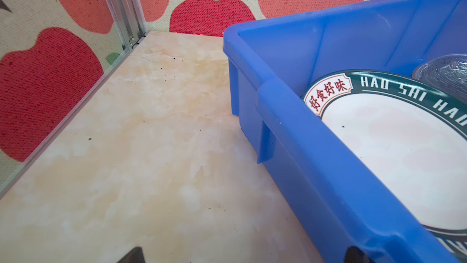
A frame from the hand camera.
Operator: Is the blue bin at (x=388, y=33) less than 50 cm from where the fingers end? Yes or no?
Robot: yes
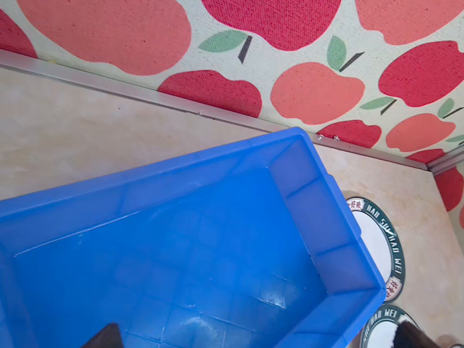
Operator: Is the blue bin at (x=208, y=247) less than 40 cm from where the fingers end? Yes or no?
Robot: yes
